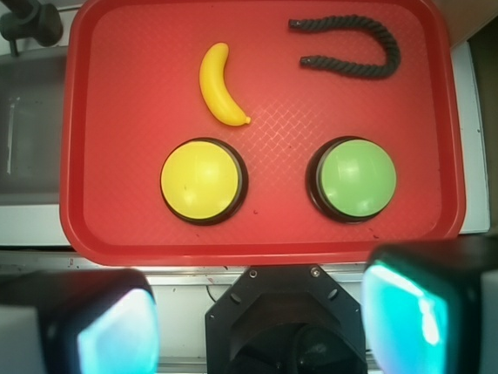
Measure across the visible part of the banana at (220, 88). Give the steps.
True size ≈ 7.9 cm
Edges: (208, 50), (232, 126)
Apparent size = √((232 - 208)² + (126 - 50)²) = 80 px
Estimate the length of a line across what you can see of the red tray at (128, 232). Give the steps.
True size ≈ 40.3 cm
Edges: (63, 122), (458, 122)
Apparent size = 458 - 63 = 395 px
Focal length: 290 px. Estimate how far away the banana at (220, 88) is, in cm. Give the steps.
Distance from the camera = focal length · true size / apparent size = 290 · 7.9 / 80 = 28.6 cm
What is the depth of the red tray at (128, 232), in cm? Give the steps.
Distance from the camera = focal length · true size / apparent size = 290 · 40.3 / 395 = 29.6 cm
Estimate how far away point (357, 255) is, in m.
0.276
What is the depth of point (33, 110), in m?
0.296
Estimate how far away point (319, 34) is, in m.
0.304
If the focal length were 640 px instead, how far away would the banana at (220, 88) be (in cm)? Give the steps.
Distance from the camera = focal length · true size / apparent size = 640 · 7.9 / 80 = 63.2 cm
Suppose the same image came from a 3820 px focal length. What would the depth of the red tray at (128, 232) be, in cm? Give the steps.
Distance from the camera = focal length · true size / apparent size = 3820 · 40.3 / 395 = 389.7 cm
